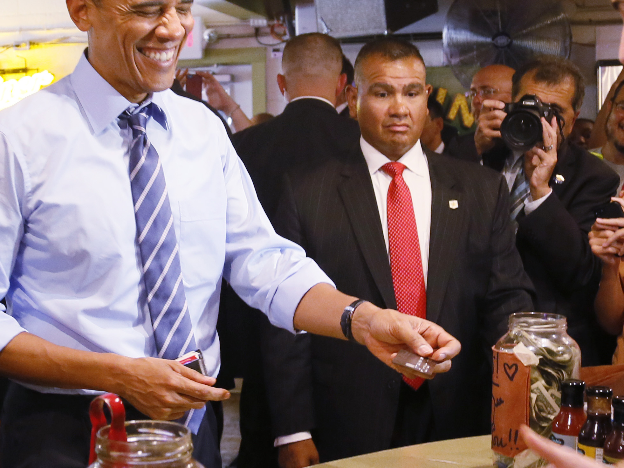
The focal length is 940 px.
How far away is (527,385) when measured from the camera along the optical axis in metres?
1.68

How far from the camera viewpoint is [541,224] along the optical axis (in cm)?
293

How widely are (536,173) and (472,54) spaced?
3.67m

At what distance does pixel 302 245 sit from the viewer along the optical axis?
267 centimetres

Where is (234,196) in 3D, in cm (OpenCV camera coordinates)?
(-17, -8, 210)

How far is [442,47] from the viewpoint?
25.1 feet

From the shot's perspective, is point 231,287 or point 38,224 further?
point 231,287

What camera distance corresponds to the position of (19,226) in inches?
70.5

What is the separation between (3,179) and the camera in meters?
1.78

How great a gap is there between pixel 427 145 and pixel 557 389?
2916 mm

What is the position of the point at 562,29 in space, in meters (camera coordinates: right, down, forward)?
(1.65, -1.34, 6.27)

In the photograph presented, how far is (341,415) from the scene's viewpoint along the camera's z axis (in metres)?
2.54

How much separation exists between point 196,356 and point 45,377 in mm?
271

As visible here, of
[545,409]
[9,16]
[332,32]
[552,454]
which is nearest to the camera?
[552,454]

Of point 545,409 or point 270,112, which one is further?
point 270,112

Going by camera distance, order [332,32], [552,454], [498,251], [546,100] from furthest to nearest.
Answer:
1. [332,32]
2. [546,100]
3. [498,251]
4. [552,454]

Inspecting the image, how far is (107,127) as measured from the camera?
189 cm

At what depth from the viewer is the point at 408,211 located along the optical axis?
2.70 meters

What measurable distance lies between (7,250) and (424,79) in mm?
1533

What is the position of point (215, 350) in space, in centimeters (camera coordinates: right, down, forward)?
(-21, 25, 201)

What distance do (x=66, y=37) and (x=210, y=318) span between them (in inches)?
279

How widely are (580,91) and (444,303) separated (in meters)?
1.39

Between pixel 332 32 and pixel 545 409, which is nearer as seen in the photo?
pixel 545 409
